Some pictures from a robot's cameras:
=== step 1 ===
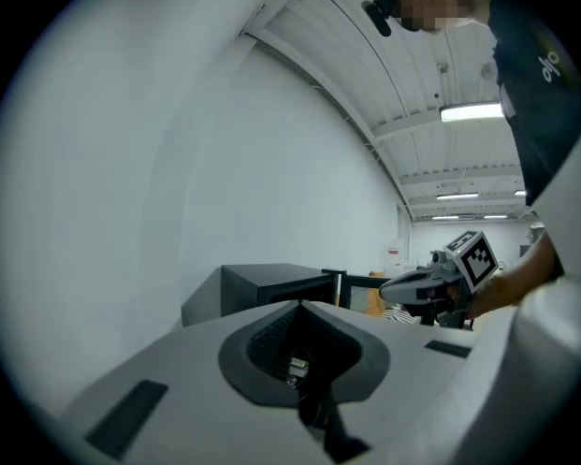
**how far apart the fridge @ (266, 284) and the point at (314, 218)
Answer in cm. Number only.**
74.3

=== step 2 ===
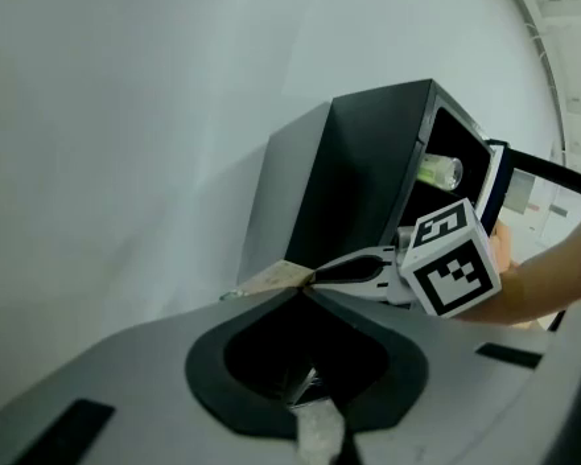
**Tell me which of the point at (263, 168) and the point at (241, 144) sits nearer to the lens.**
point at (241, 144)

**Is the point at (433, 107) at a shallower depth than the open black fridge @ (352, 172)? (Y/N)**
Y

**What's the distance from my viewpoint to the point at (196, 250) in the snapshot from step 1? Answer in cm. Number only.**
51.2

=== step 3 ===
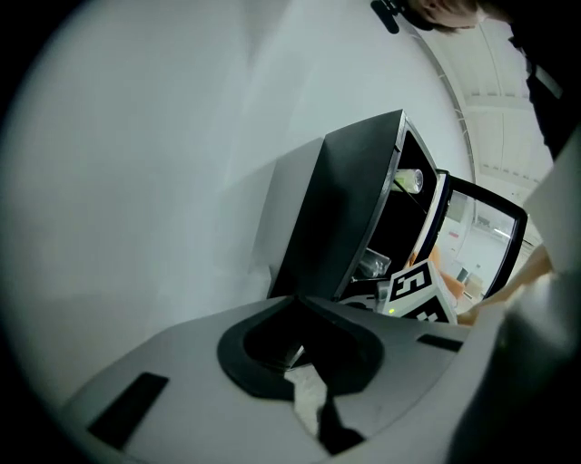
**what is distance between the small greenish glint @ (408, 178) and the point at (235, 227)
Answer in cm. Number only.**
55.7

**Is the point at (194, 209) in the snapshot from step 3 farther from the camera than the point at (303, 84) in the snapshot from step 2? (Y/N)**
N

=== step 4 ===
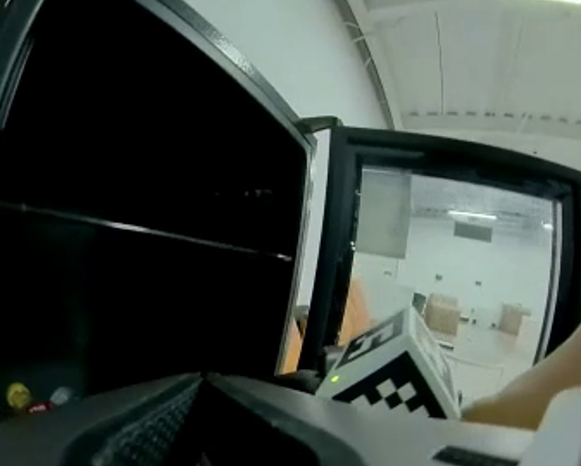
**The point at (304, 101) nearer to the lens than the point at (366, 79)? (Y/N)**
Y

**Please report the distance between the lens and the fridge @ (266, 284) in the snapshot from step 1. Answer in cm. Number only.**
34.7

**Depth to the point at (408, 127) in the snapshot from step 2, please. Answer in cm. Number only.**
27.9

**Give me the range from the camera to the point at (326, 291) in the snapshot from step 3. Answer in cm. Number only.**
37.3

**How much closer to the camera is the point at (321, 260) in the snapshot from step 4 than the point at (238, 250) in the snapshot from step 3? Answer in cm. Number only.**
15.3

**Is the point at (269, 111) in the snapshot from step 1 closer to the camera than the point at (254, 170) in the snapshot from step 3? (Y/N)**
N

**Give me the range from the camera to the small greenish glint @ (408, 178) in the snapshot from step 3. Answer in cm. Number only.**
28.8

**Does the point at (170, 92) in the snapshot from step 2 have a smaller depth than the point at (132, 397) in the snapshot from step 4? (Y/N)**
N

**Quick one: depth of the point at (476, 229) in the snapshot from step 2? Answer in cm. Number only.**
11.8

